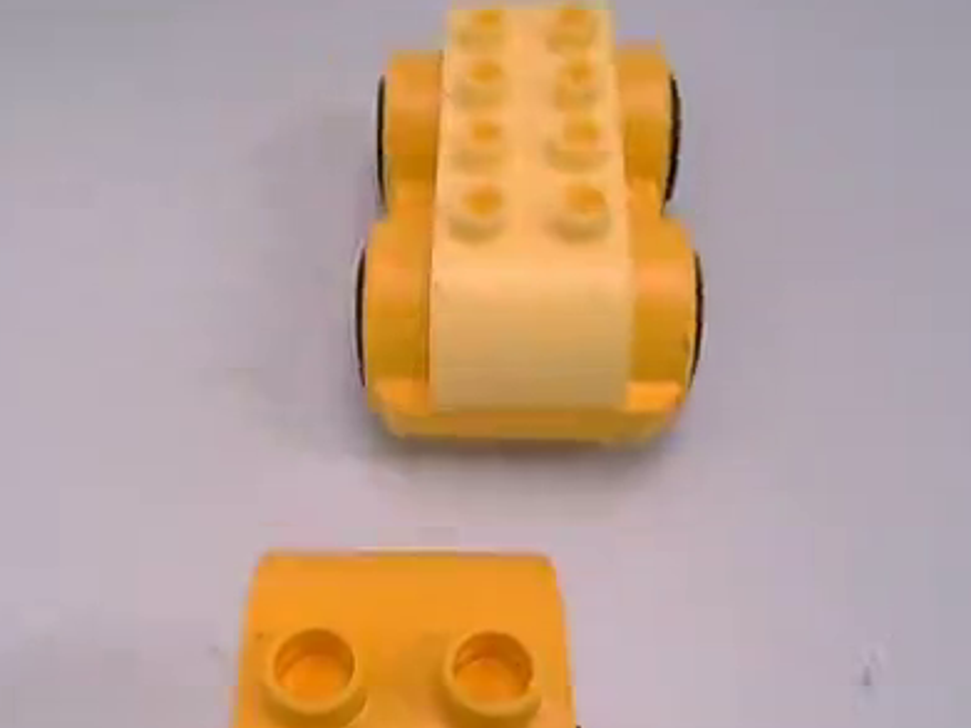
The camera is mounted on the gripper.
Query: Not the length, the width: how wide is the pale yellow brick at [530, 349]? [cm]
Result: 3.0 cm
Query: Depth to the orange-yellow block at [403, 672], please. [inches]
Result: 3.6 in
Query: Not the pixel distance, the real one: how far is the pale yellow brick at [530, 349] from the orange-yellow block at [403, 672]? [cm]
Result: 7.6 cm
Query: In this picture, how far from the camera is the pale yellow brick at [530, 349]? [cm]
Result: 15.4 cm
